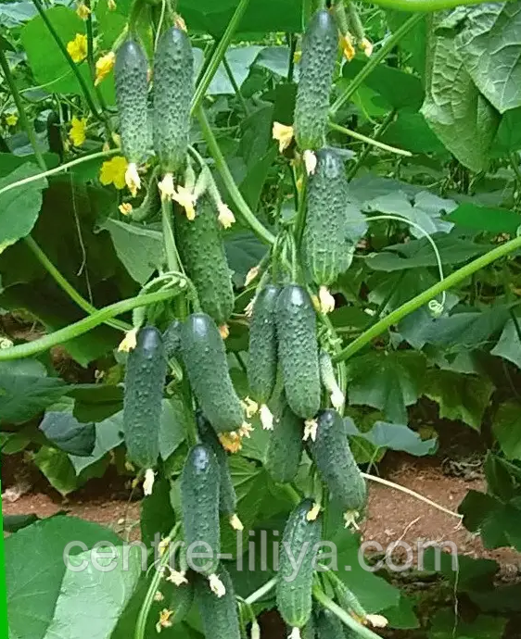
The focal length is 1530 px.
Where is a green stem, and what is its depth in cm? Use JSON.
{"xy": [231, 181], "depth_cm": 121.1}
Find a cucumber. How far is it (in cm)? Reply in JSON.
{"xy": [171, 97], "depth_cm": 103.2}
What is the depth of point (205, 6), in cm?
139.8
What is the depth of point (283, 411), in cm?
110.9
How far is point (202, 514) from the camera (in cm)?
107.8
